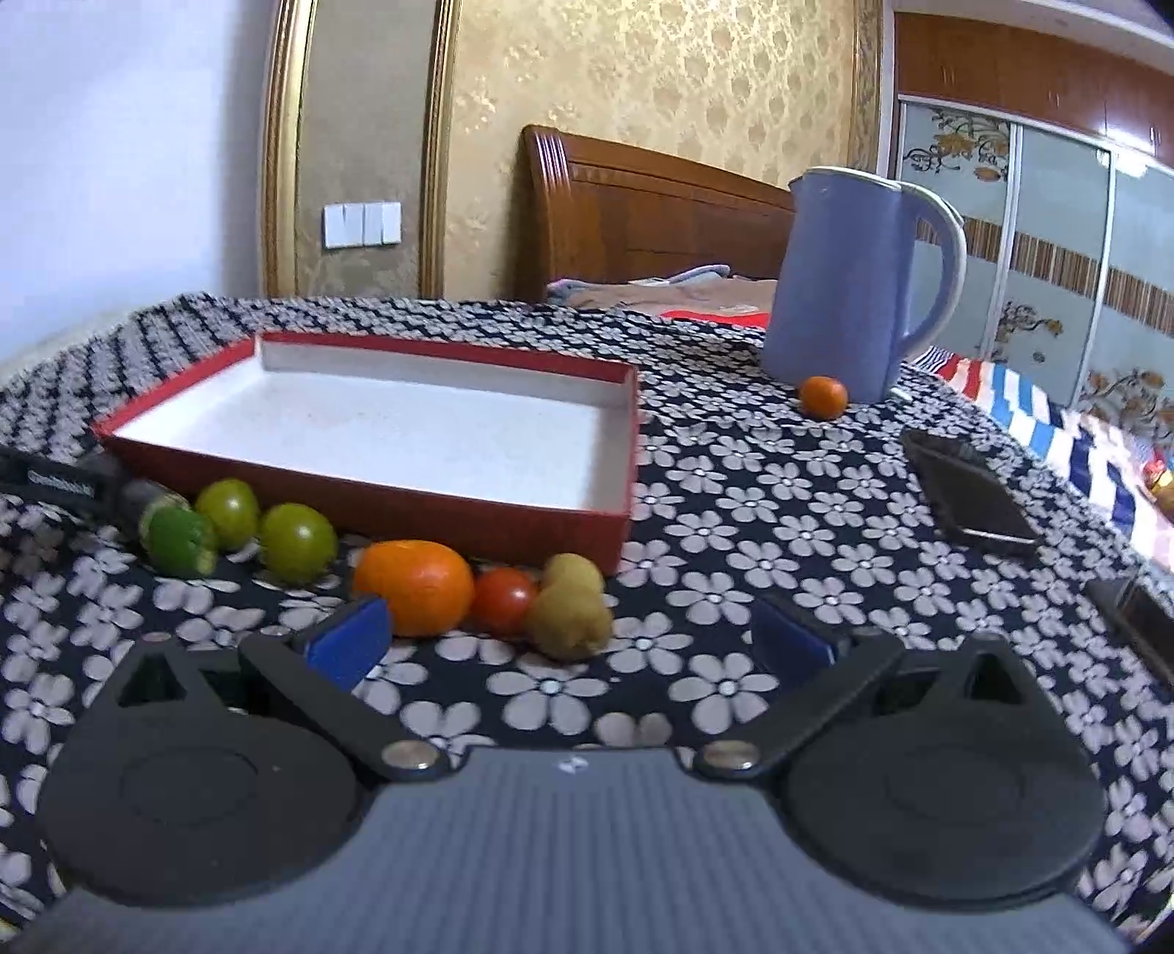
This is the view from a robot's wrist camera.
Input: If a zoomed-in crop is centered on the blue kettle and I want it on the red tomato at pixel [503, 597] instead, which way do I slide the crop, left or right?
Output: left
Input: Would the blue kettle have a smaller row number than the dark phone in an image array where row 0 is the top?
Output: yes
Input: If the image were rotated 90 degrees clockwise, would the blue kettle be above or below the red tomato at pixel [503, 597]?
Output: below
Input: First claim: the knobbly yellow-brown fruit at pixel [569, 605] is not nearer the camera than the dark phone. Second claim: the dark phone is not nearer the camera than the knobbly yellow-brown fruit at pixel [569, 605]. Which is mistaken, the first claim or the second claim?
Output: the first claim
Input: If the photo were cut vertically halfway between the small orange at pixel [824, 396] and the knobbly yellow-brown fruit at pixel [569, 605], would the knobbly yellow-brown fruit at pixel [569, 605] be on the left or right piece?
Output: left
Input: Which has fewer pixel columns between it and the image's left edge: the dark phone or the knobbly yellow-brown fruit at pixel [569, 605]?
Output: the knobbly yellow-brown fruit
